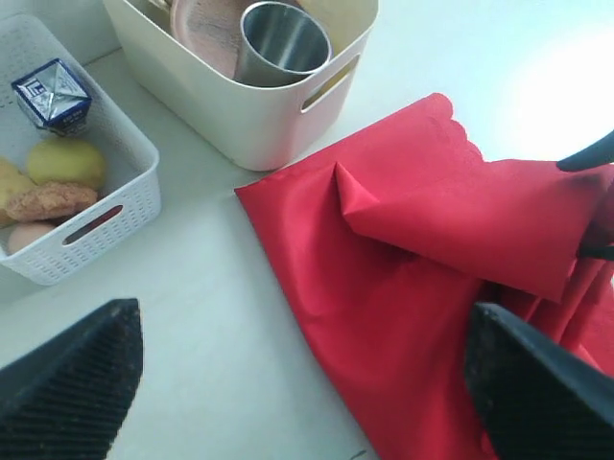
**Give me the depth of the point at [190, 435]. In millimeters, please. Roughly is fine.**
roughly 375 mm

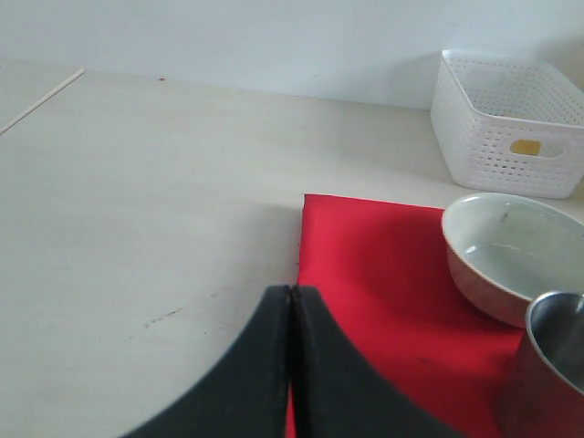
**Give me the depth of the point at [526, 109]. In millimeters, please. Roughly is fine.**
roughly 612 mm

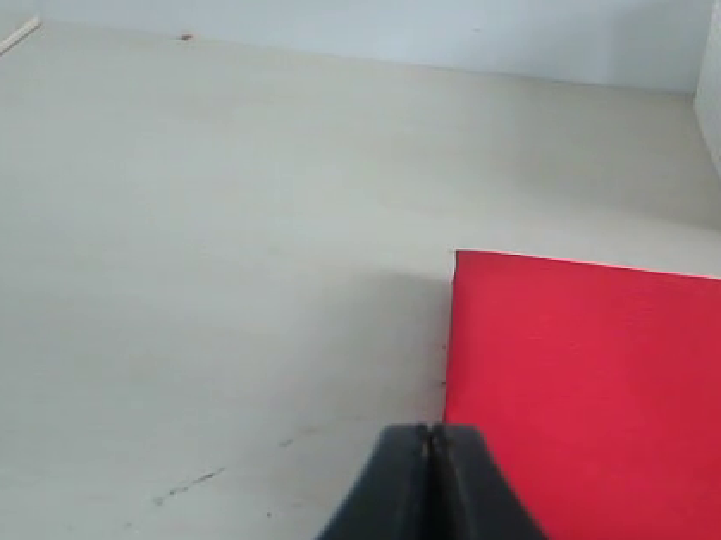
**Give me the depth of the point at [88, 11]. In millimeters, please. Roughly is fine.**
roughly 689 mm

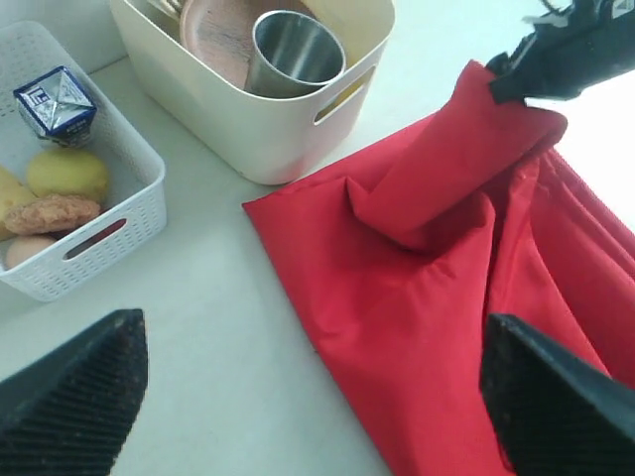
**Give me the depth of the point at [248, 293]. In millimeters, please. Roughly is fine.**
roughly 436 mm

